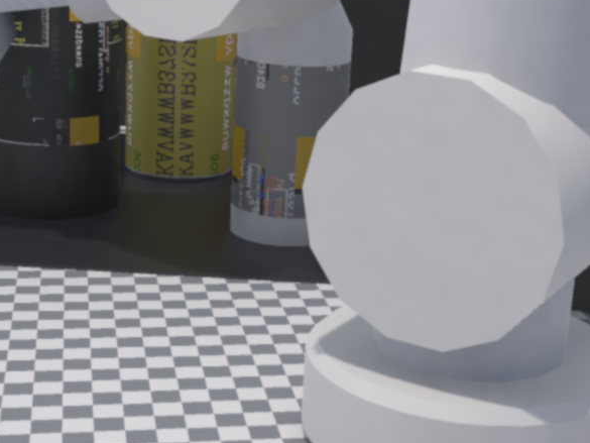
Q: I want the one farther from the camera, the bottle at column 283, row 120 or the can at column 180, row 107.
A: the can
Q: I want the one farther from the camera, the point at column 45, row 43 or the point at column 490, row 262.
A: the point at column 45, row 43
Q: I want the one farther from the camera, the point at column 137, row 355 or the point at column 542, row 123.
A: the point at column 137, row 355
Q: I want the one farther from the camera, the point at column 392, row 218 or the point at column 375, row 74.
A: the point at column 375, row 74
